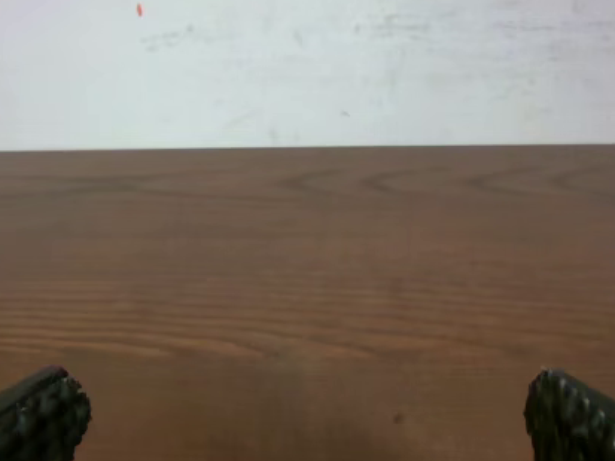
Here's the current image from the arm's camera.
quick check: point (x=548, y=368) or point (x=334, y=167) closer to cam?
Point (x=548, y=368)
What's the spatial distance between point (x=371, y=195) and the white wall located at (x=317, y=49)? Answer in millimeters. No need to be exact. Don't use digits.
One hundred eighty-four millimetres
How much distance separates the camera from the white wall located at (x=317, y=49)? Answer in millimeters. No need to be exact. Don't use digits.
Five hundred forty-eight millimetres
